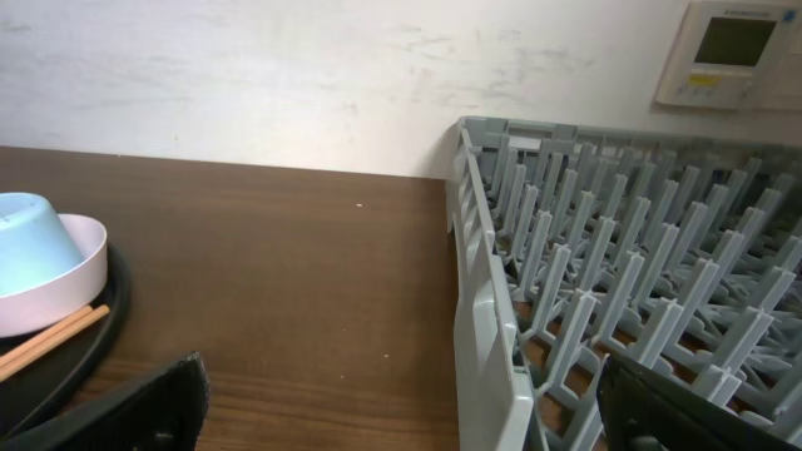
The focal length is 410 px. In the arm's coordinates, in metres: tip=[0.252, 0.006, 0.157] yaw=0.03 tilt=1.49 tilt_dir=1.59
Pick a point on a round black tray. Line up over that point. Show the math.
Round black tray: pixel (38, 390)
Spot straight below the gripper: below the picture
Gap right in the picture ≈ -0.233 m
Gap up in the picture ≈ 0.115 m
Picture right, in the arm's axes = (cos(yaw), sin(yaw)) = (cos(0.03), sin(0.03)) = (1.000, 0.030)
Picture up, in the arm's axes = (-sin(yaw), cos(yaw)) = (-0.030, 1.000)
Move = gap right * picture right + gap up * picture up = -0.233 * (1.000, 0.030) + 0.115 * (-0.030, 1.000) = (-0.236, 0.108) m
New position = tip + move = (0.252, 0.006) + (-0.236, 0.108) = (0.016, 0.114) m
Distance to move = sqrt((-0.236)^2 + 0.108^2) = 0.260 m
Lined up before moving (within 0.02 m)? 0.260 >= 0.02, so no
